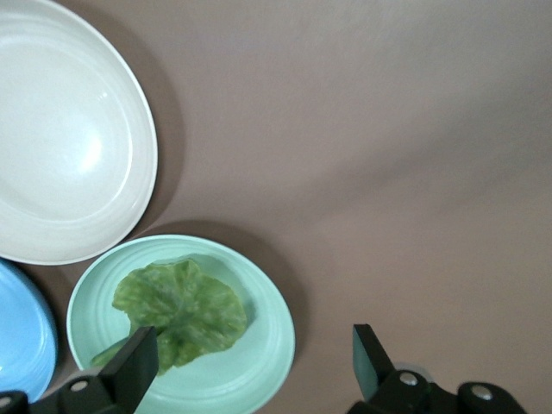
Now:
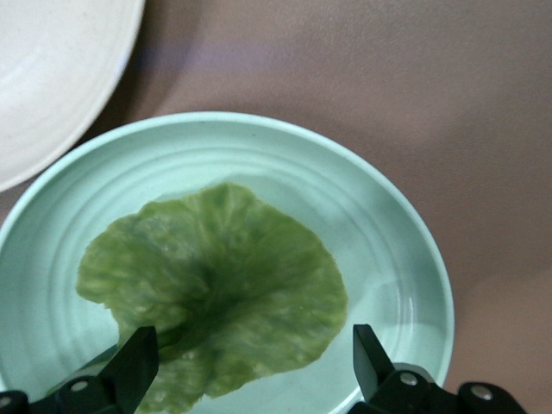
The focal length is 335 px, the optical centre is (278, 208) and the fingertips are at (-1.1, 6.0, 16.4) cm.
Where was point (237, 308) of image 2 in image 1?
[191, 318]
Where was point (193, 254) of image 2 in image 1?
[171, 290]
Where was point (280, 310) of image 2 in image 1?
[213, 321]
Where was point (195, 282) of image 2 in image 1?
[171, 304]
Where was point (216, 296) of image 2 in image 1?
[181, 312]
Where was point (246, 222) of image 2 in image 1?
[195, 280]
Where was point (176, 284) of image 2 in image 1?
[161, 304]
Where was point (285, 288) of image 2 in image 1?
[213, 310]
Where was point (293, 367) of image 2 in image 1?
[219, 350]
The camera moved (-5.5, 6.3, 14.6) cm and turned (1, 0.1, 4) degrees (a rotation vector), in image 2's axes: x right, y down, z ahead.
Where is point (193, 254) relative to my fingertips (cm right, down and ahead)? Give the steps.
Same point in image 1: (171, 290)
Lens distortion: small
With the camera's turn undone = (171, 290) rotated by (-1, -0.1, -4) degrees = (176, 304)
Shift in y = 304 - 254 = 50 px
Pixels from centre = 304 - 208 = 96 px
Depth = (focal length * move down - pixels from centre * move ahead) / shift = (335 * 6.3 - 96 * 14.6) / 50 = (2110.5 - 1401.6) / 50 = 708.9 / 50 = 14.2 cm
Right of the camera = (x - centre x) * depth / focal length = (193 - 278) * 14.2 / 335 = -3.6 cm
Down from the camera = (y - centre y) * depth / focal length = (254 - 208) * 14.2 / 335 = 1.9 cm
From the fingertips = (right, down, depth) - fingertips = (-3.6, 1.9, 14.2) - (-1.1, 6.0, 16.4) = (-2.5, -4.1, -2.2) cm
Between the fingers? no
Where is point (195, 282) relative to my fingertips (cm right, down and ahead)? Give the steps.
Same point in image 1: (171, 304)
Lens distortion: small
With the camera's turn undone = (171, 304) rotated by (-1, -0.1, -4) degrees = (177, 318)
Shift in y = 318 - 282 = 36 px
Pixels from centre = 318 - 208 = 110 px
Depth = (focal length * move down - pixels from centre * move ahead) / shift = (335 * 6.3 - 110 * 14.6) / 36 = (2110.5 - 1606) / 36 = 504.5 / 36 = 14.0 cm
Right of the camera = (x - centre x) * depth / focal length = (195 - 278) * 14.0 / 335 = -3.5 cm
Down from the camera = (y - centre y) * depth / focal length = (282 - 208) * 14.0 / 335 = 3.1 cm
From the fingertips = (right, down, depth) - fingertips = (-3.5, 3.1, 14.0) - (-1.1, 6.0, 16.4) = (-2.4, -2.9, -2.4) cm
Between the fingers? no
